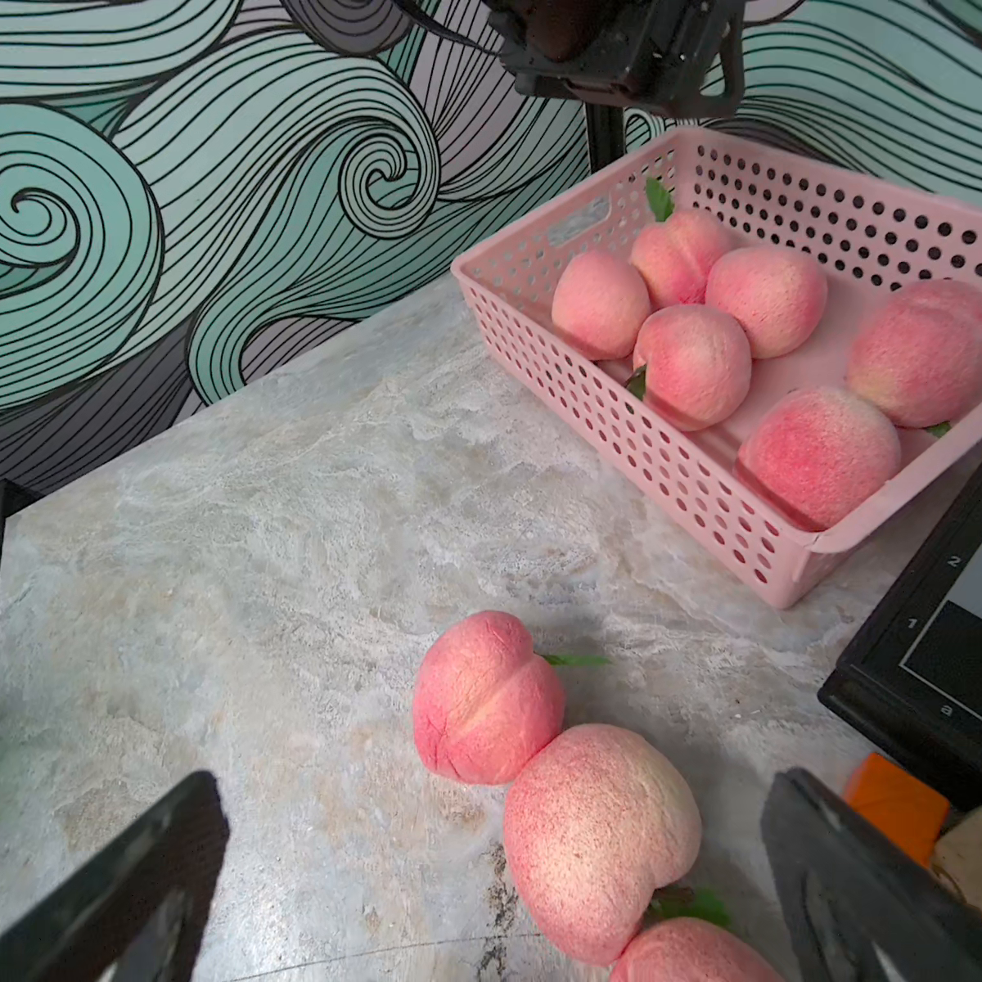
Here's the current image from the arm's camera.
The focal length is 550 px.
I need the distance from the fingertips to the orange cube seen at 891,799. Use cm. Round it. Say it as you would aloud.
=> twenty-two centimetres
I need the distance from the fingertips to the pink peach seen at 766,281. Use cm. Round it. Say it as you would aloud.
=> thirty-seven centimetres
